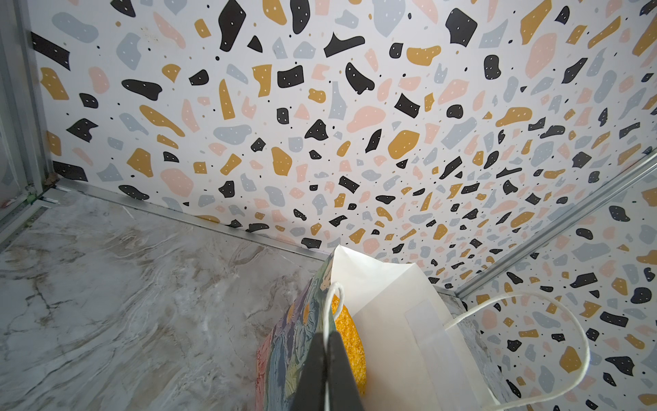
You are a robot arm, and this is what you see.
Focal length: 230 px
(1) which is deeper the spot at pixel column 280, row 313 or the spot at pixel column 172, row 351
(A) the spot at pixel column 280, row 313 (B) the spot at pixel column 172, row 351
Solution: A
